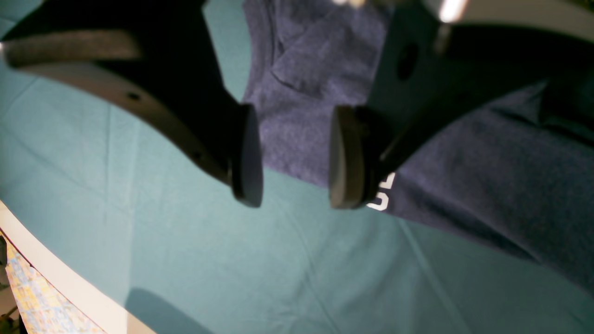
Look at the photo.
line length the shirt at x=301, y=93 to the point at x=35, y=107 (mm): 531
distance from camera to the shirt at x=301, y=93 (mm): 254
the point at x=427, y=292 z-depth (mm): 276
